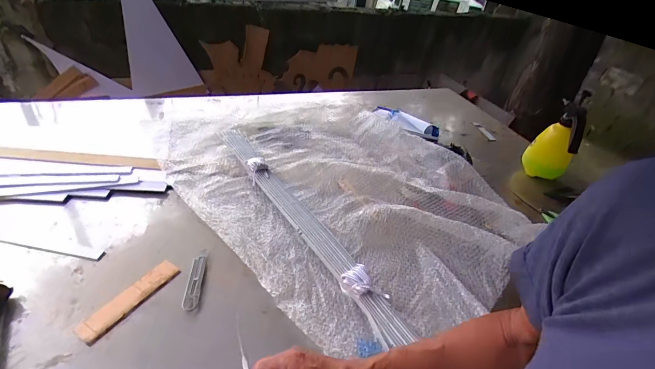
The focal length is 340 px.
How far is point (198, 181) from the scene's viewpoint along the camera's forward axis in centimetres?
95.1

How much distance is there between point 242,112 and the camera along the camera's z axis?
130.3cm

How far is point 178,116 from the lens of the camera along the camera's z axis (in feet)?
3.868

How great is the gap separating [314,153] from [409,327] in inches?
26.31

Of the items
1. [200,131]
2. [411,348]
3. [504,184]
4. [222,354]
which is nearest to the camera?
[411,348]

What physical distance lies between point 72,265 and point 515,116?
6.972 feet

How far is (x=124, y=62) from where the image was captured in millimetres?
1732

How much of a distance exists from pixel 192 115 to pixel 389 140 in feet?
2.344

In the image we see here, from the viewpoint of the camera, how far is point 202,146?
109.0 cm

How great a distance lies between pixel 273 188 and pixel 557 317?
765 millimetres

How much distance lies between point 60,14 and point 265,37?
0.945 meters

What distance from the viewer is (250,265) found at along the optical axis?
751mm

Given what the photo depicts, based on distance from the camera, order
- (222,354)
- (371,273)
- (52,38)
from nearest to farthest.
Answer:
1. (222,354)
2. (371,273)
3. (52,38)

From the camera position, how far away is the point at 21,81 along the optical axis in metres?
1.572

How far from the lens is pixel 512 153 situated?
1.380 m

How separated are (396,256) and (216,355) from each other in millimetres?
452

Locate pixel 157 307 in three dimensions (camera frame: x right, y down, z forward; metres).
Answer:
(-0.332, 0.241, 0.656)

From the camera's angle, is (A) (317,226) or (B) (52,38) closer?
(A) (317,226)

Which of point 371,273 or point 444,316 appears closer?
point 444,316

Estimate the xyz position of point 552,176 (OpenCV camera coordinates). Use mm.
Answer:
(779, -26, 1160)

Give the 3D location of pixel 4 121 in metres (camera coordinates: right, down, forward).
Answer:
(-1.569, -0.308, 1.629)

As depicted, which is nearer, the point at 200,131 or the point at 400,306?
the point at 400,306

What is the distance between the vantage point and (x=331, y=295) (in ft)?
2.358
